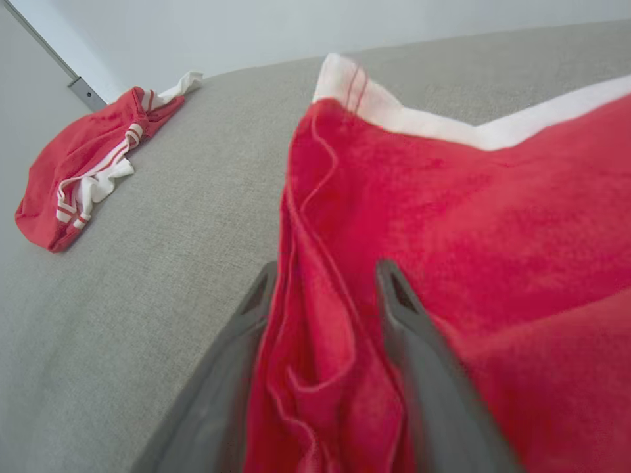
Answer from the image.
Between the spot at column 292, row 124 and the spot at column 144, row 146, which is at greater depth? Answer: spot at column 144, row 146
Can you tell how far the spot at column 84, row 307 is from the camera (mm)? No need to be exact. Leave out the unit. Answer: 249
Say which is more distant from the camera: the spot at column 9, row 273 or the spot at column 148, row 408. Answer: spot at column 9, row 273
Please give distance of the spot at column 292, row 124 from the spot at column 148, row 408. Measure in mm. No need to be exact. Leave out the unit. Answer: 215
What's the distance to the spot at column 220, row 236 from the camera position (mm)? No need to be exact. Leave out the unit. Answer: 214
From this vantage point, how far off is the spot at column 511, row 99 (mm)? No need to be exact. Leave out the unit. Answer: 175
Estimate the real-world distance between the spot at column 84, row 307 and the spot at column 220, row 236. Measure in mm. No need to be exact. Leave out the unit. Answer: 131
